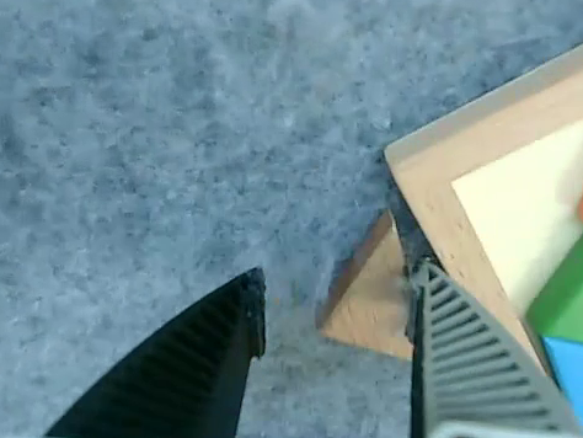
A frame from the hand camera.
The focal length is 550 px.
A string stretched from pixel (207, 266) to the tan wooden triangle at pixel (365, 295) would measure 3.7 centimeters.
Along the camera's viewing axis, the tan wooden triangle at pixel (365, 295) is 12.3 centimeters out.
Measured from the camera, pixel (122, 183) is 11.7 centimeters away.
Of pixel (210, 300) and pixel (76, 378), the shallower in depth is pixel (210, 300).
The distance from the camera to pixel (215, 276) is 13.1 centimeters.
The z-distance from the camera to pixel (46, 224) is 12.2 centimeters.
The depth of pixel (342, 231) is 12.5 centimeters.
